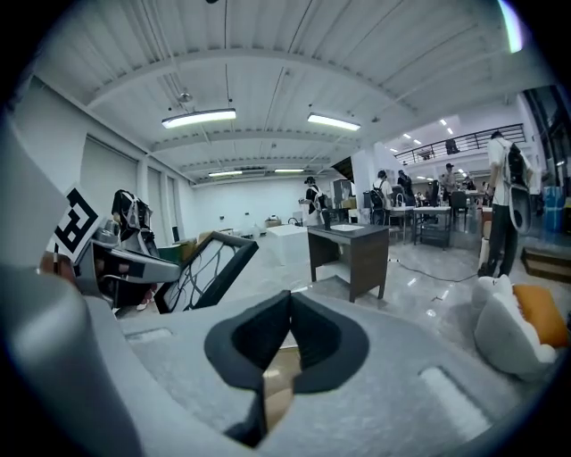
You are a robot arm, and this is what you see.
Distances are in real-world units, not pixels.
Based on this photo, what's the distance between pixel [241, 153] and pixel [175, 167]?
Pixel [175, 167] lies at a distance from pixel [241, 153] of about 2.18 metres.
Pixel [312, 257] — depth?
Pixel [312, 257] appears at a camera distance of 1.72 metres.
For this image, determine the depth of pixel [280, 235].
Pixel [280, 235] is at a depth of 2.44 metres.
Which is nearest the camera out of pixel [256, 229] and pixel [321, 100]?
For pixel [256, 229] versus pixel [321, 100], closer to the camera is pixel [321, 100].
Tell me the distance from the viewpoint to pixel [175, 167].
The z-distance from the camera to pixel [175, 167] is 3.34 metres.
